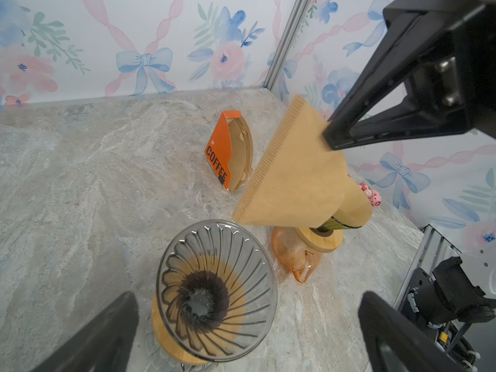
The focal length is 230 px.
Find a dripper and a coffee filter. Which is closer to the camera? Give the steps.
Dripper: pixel (216, 288), depth: about 26.4 cm
Coffee filter: pixel (297, 180), depth: about 17.7 cm
Compare the depths: 17.7 < 26.4
Closer: coffee filter
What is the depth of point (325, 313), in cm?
40.4
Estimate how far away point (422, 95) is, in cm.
13.9
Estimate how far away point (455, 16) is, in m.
0.108
